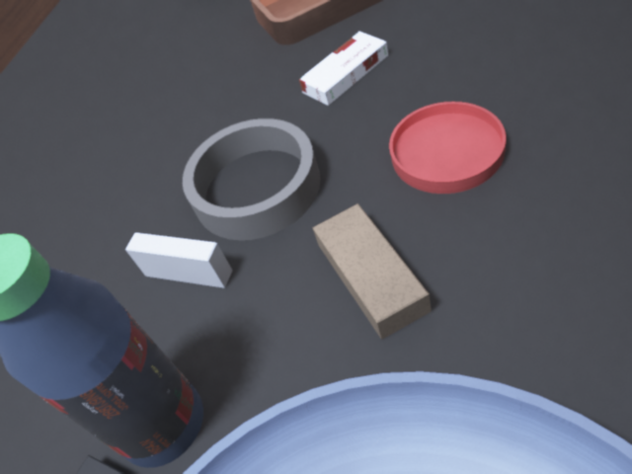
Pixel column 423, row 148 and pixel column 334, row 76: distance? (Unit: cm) 10.0
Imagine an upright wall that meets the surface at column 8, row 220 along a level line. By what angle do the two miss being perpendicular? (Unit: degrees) 0
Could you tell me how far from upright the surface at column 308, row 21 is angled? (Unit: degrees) 0
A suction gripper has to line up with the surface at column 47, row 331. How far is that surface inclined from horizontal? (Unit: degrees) 68
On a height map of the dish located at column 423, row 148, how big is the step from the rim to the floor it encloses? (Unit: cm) 0.9
